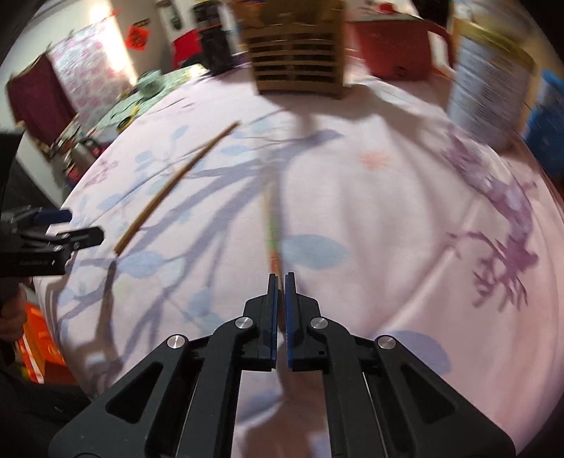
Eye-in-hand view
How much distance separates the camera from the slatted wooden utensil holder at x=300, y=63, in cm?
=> ~24 cm.
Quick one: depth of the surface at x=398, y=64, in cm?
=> ~26 cm.
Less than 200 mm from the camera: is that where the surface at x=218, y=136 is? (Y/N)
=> N.
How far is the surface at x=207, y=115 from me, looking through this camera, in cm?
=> ~29 cm.
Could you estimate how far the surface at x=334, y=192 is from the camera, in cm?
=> ~17 cm.
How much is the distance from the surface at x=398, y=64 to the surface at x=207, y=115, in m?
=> ~0.34 m.
